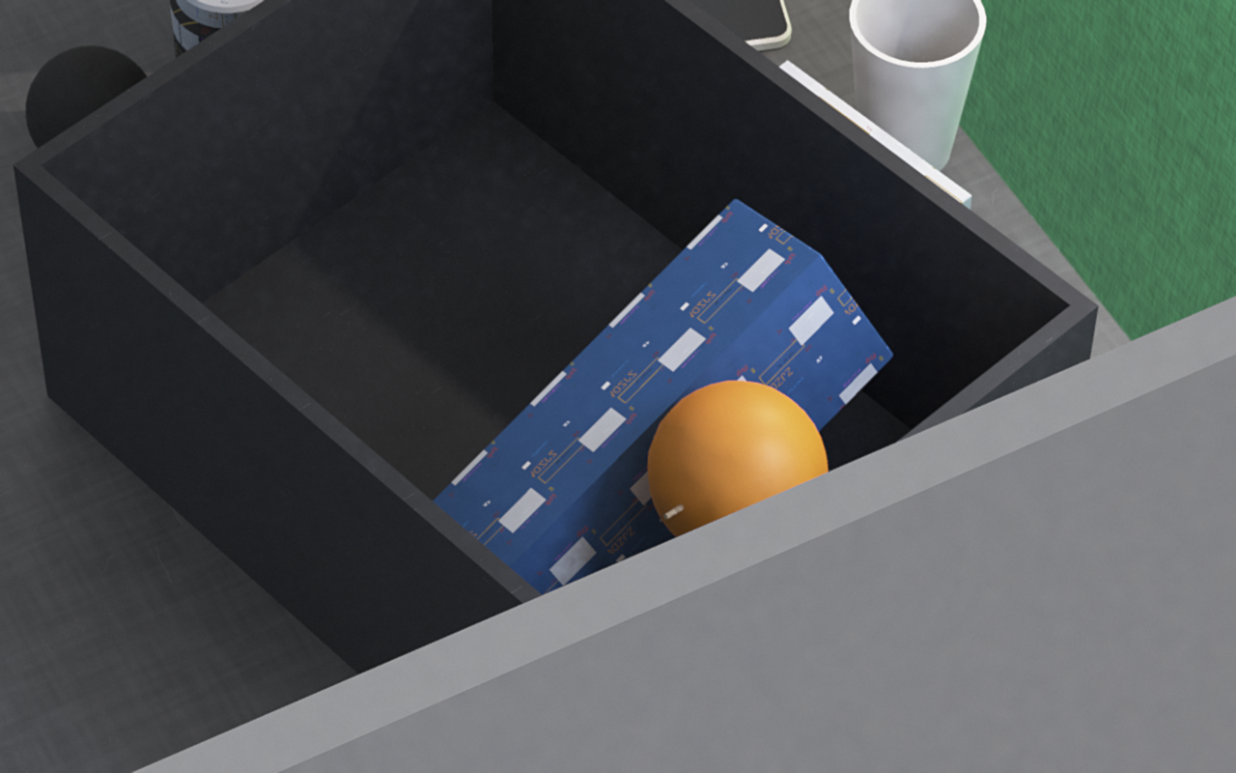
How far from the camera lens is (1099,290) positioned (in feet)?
9.046

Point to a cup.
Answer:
(915,69)

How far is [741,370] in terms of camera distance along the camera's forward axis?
1.884 meters

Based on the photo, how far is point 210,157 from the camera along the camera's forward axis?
79.90 inches

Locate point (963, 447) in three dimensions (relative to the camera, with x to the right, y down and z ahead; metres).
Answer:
(0.107, 0.019, 1.305)

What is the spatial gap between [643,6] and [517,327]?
180 millimetres

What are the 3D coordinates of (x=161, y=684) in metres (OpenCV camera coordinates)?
(-0.212, 0.139, 1.959)

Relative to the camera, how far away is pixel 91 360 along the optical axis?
1996 mm

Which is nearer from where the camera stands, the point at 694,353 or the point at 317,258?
the point at 694,353

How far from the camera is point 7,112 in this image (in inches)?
85.93

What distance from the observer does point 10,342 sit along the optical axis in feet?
6.845

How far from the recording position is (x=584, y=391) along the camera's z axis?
74.93 inches

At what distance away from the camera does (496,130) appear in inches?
85.63

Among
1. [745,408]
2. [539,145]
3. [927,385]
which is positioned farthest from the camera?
[539,145]

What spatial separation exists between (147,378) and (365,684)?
729 mm

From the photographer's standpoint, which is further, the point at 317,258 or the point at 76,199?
the point at 317,258

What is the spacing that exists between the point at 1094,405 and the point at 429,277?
835mm

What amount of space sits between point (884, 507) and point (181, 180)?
0.800m
